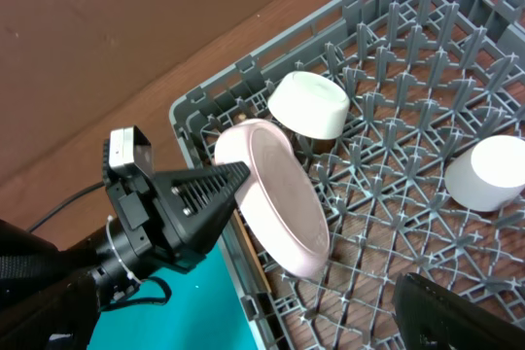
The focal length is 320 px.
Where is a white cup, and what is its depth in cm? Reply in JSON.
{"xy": [495, 174], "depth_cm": 32.6}
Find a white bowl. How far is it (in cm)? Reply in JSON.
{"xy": [308, 105], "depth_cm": 41.5}
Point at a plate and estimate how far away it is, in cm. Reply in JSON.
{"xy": [277, 198], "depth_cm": 29.9}
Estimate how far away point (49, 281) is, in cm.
21.4
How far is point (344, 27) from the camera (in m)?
0.52
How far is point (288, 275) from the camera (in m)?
0.46
